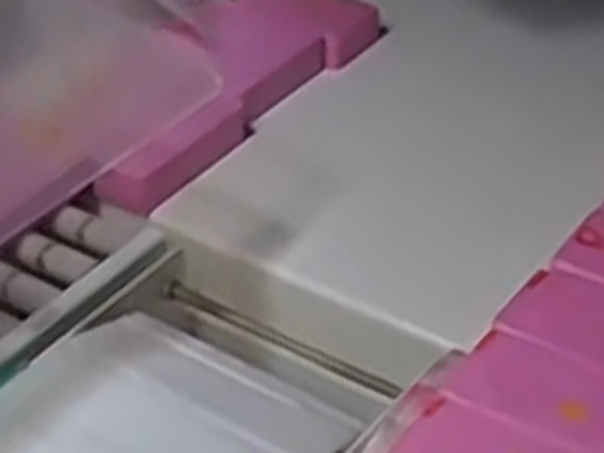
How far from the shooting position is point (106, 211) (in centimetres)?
61.1

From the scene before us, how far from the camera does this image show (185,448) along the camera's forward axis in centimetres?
46.7

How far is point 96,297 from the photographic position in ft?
1.802

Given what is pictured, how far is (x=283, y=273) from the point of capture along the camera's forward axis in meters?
0.576

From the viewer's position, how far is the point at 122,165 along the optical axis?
603 mm

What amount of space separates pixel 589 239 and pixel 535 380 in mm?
89

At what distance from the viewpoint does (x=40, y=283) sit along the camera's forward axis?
1.844 feet

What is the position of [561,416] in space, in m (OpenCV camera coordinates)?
(0.091, 0.067, 0.472)

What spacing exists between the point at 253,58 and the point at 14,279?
0.197 m

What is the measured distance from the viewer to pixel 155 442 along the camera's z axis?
468 millimetres

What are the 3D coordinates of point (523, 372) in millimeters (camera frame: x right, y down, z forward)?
(81, 54, 493)

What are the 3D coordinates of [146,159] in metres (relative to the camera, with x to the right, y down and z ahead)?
(-0.070, -0.030, 0.607)

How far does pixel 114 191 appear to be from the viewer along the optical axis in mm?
604

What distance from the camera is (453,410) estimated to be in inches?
18.70
